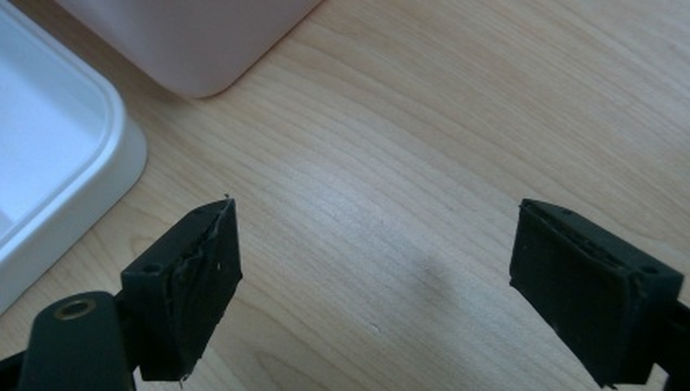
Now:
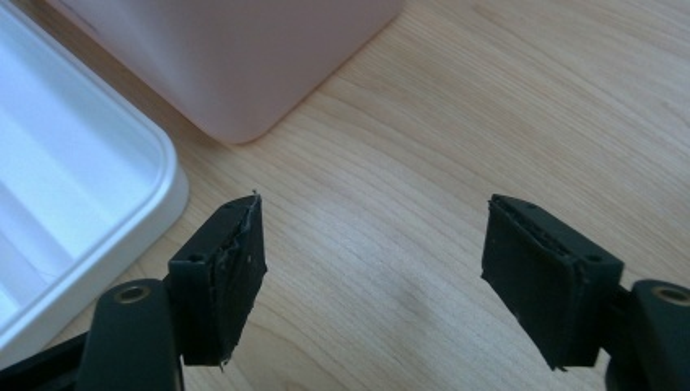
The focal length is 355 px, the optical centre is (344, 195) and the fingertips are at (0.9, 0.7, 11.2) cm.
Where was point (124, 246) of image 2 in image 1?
[69, 212]
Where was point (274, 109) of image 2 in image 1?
[237, 58]
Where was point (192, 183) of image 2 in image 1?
[151, 142]
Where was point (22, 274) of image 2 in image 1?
out of view
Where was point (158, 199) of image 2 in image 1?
[103, 160]
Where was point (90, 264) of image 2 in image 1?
[29, 233]
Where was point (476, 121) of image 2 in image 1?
[464, 68]
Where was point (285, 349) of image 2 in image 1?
[256, 318]
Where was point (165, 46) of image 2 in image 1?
out of view
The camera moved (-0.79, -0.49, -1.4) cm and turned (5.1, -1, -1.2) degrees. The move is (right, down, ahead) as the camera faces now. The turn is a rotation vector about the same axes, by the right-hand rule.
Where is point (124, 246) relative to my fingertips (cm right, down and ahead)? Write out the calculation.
In image 1: (69, 212)
Lens distortion: small
With the camera's turn undone = (69, 212) rotated by (-5.1, 1, 1.2) degrees = (76, 238)
Shift in x = 76 - 124 = -48 px
Pixels from centre = 76 - 344 = -268 px
Depth = (focal length * move right - pixels from centre * move ahead) / shift = (355 * (-0.79) - (-268) * (-1.4)) / (-48) = (-280.45 - 375.2) / (-48) = -655.65 / (-48) = 13.7 cm
Right of the camera = (x - centre x) * depth / focal length = (124 - 344) * 13.7 / 355 = -8.5 cm
Down from the camera = (y - centre y) * depth / focal length = (246 - 195) * 13.7 / 355 = 2.0 cm
From the fingertips = (right, down, depth) - fingertips = (-8.5, 2.0, 13.7) - (0.9, 0.7, 11.2) = (-9.4, 1.3, 2.5) cm
Between the fingers? no
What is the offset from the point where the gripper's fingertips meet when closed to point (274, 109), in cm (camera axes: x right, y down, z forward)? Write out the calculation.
In image 1: (237, 58)
Lens distortion: small
With the camera's turn undone = (237, 58) rotated by (-5.1, 1, 1.2) degrees = (249, 92)
Shift in x = 249 - 274 = -25 px
Pixels from centre = 249 - 344 = -95 px
Depth = (focal length * move right - pixels from centre * move ahead) / shift = (355 * (-0.79) - (-95) * (-1.4)) / (-25) = (-280.45 - 133) / (-25) = -413.45 / (-25) = 16.5 cm
Right of the camera = (x - centre x) * depth / focal length = (274 - 344) * 16.5 / 355 = -3.3 cm
Down from the camera = (y - centre y) * depth / focal length = (109 - 195) * 16.5 / 355 = -4.0 cm
From the fingertips = (right, down, depth) - fingertips = (-3.3, -4.0, 16.5) - (0.9, 0.7, 11.2) = (-4.2, -4.7, 5.3) cm
Between the fingers? no
